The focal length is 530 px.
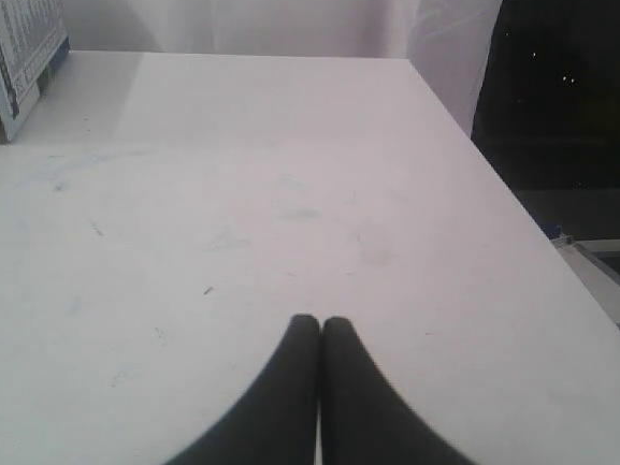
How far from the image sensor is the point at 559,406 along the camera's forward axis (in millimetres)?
281

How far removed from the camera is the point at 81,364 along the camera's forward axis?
0.965 feet

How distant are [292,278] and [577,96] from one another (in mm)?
1575

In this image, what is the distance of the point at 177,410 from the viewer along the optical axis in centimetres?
27.4

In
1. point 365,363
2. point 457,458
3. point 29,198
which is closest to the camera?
point 457,458

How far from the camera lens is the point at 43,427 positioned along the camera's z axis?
0.870ft

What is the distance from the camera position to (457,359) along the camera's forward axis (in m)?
0.304

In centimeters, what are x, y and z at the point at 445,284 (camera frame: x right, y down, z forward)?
(9.0, 3.4, 35.1)

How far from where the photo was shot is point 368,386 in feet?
0.277

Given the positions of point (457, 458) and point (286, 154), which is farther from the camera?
point (286, 154)

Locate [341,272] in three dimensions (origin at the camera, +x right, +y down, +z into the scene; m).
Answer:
(0.021, 0.027, 0.358)

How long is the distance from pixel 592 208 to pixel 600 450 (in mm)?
1479

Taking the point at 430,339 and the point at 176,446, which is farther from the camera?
the point at 430,339

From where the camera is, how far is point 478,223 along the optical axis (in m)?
0.405

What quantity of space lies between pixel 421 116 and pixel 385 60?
159mm

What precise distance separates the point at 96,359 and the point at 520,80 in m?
1.553

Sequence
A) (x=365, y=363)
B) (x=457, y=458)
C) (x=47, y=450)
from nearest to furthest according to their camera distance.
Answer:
(x=457, y=458)
(x=365, y=363)
(x=47, y=450)

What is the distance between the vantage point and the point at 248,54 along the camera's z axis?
2.292 ft

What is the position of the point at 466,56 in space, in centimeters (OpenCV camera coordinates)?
(22.3, -25.0, 74.2)

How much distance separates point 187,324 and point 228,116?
0.903ft

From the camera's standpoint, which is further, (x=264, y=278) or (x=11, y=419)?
(x=264, y=278)

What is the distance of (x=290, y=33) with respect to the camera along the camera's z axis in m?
0.689

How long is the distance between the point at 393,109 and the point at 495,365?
0.332m
